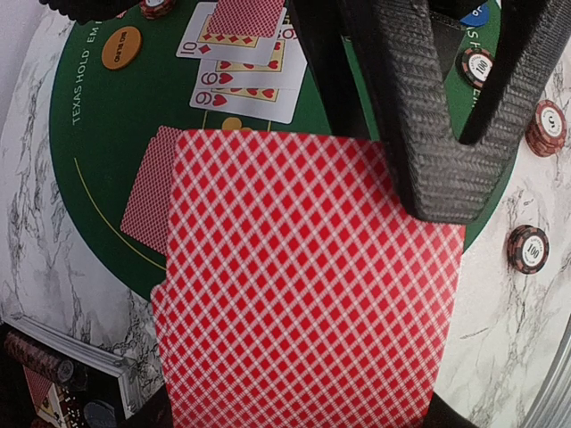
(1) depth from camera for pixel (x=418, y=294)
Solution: 0.056 m
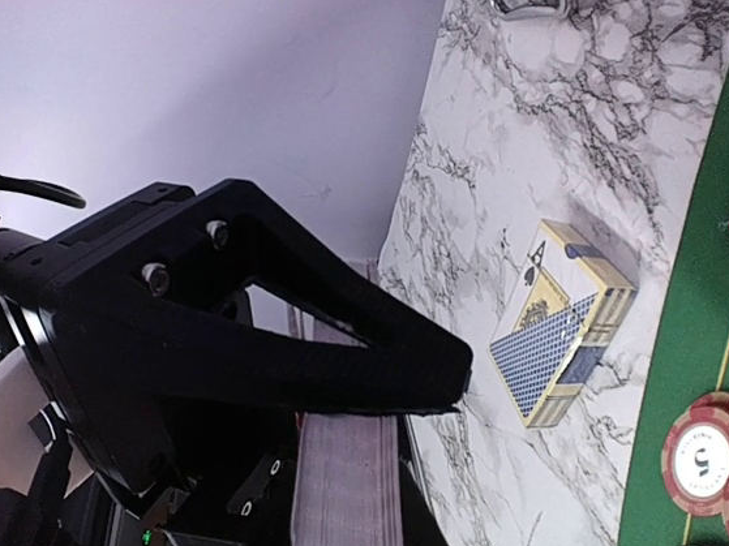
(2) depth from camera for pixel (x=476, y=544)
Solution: 0.272 m
